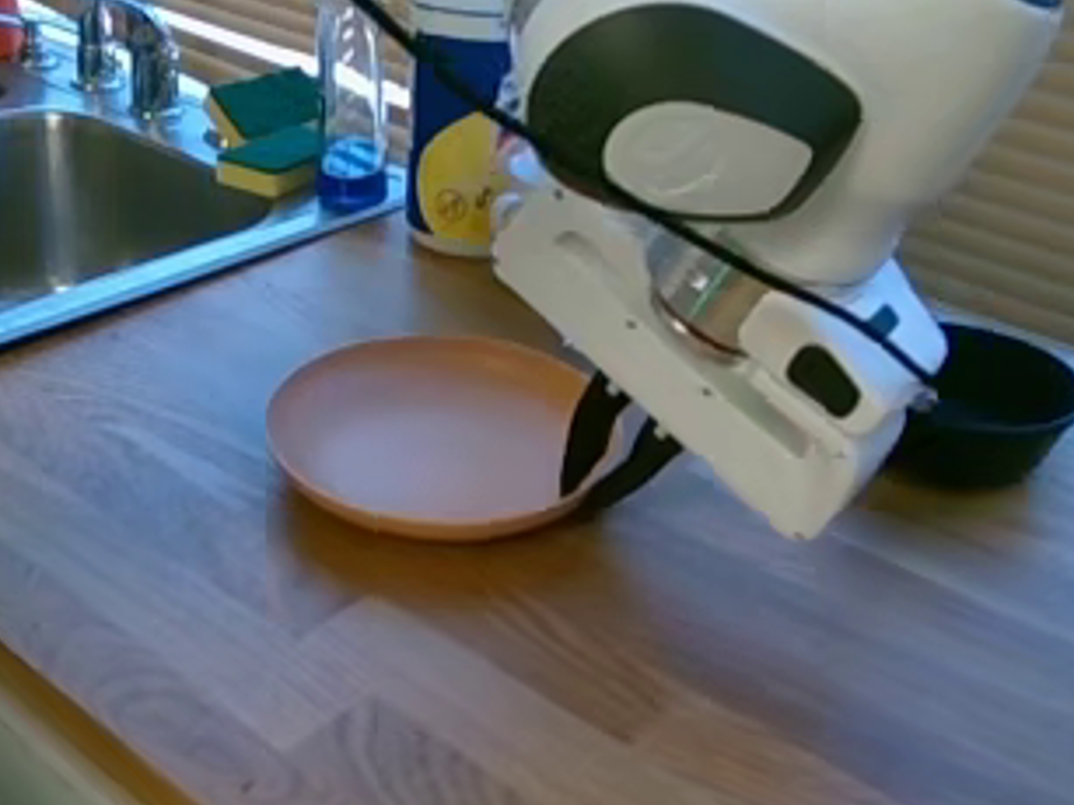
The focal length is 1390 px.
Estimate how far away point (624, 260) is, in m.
0.595
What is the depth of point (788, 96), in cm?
43.6
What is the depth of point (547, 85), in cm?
44.9
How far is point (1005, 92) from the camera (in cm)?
45.8
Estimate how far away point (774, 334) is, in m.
0.535
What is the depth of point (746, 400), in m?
0.586
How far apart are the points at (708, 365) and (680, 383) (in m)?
0.016
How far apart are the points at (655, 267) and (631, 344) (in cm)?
5.8
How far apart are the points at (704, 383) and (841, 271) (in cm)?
9.2
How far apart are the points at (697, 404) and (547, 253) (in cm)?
9.5
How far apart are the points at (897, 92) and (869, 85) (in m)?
0.011
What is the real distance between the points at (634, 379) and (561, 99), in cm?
19.8
